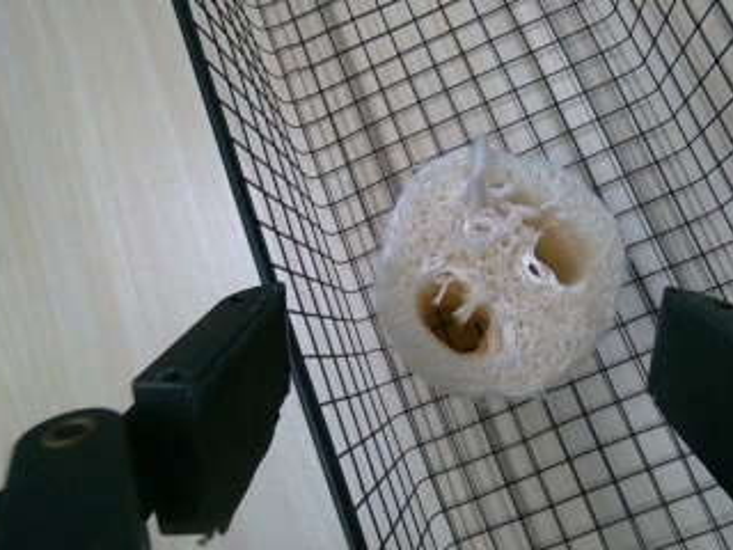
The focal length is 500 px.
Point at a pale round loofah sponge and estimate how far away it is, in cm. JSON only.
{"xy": [500, 269], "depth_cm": 11.9}
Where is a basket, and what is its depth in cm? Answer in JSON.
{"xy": [665, 95], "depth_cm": 19.9}
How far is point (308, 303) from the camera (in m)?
0.211
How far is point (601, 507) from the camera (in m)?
0.183
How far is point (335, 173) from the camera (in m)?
0.216
